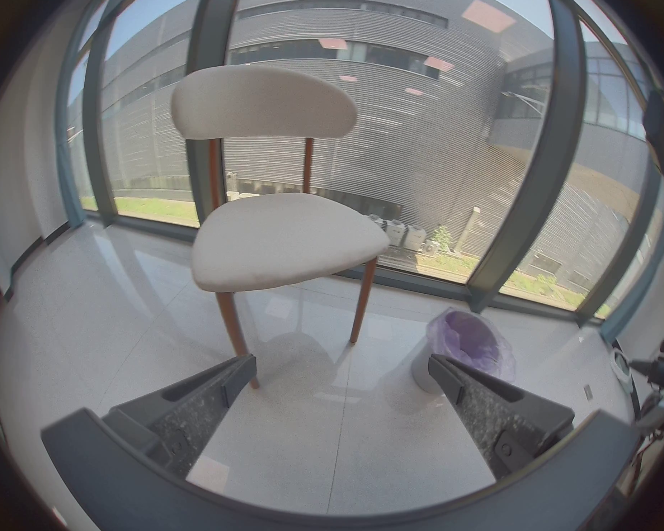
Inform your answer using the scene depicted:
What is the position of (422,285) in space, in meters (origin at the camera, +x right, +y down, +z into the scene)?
(0.458, 0.103, 0.885)

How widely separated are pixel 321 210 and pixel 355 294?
50.4 centimetres

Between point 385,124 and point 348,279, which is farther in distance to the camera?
point 348,279

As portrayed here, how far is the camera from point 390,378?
21.78 inches

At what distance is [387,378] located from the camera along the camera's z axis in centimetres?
55.4

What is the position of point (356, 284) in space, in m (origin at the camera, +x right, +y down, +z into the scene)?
(0.119, 0.094, 0.902)

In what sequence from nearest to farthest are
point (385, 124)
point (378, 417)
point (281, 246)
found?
1. point (281, 246)
2. point (378, 417)
3. point (385, 124)

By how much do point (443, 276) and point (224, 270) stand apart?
1.032 meters

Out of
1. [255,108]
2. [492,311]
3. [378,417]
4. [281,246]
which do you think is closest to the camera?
[281,246]

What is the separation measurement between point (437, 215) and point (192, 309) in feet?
3.729

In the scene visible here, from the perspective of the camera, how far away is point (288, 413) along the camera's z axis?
438 millimetres

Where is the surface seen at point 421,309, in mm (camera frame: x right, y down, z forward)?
(424, 210, 816)

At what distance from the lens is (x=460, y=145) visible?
571mm

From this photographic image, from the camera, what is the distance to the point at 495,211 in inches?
26.65

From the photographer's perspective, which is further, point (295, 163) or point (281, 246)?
point (295, 163)

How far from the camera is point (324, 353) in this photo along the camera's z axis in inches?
23.84

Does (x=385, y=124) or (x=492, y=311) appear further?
(x=492, y=311)

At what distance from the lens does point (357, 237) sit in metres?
0.366

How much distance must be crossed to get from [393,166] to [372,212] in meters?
0.223

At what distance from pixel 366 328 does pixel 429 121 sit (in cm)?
84.9

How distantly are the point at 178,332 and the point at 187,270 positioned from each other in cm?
37.1

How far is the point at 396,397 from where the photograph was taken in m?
0.501

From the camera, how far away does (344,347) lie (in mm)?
633
